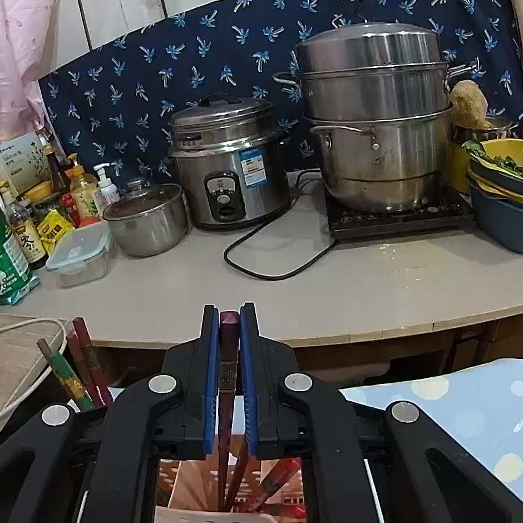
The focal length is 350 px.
The real-world width of the rice cooker is close to 22.5 cm.
The depth of the rice cooker is 66.4 cm.
Edge to edge, the pot @ (148, 220) spans 17.1 cm.
For the bowl @ (522, 230) versus the pot @ (148, 220), closer to the camera is the bowl.
